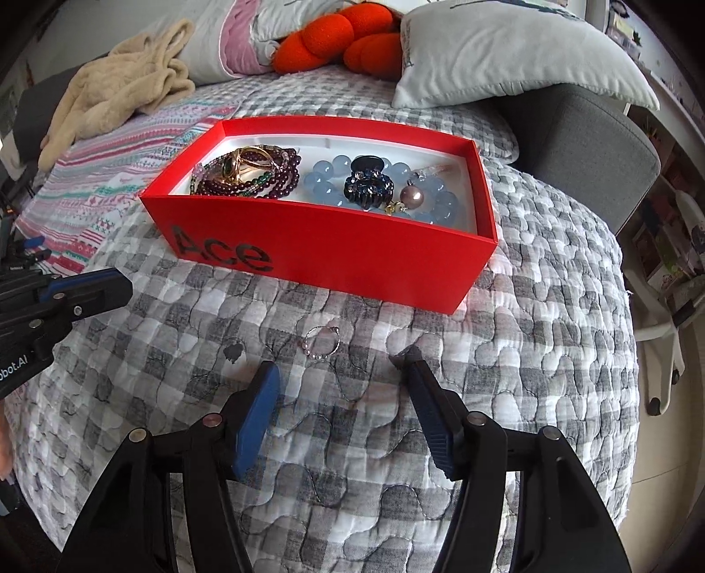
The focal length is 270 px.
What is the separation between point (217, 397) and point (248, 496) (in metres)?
0.050

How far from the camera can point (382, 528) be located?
8.2cm

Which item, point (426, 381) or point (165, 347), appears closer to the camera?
point (426, 381)

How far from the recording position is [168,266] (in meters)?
0.158

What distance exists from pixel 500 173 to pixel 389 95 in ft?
0.924

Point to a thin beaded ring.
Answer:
(321,343)

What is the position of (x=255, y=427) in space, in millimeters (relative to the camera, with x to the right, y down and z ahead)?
(-30, 44, 81)

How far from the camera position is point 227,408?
0.266 feet

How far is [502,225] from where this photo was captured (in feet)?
0.576

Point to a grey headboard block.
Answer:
(581, 141)

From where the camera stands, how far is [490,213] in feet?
0.317

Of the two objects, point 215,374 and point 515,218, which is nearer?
point 215,374

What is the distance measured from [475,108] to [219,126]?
0.430 meters

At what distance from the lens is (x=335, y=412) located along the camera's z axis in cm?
11.2

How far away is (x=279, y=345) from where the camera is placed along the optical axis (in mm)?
130

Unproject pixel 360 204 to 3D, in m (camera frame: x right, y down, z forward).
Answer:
(0.008, -0.044, 0.124)

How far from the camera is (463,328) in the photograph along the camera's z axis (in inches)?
5.21

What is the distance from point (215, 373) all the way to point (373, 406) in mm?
79

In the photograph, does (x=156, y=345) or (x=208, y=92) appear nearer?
(x=156, y=345)
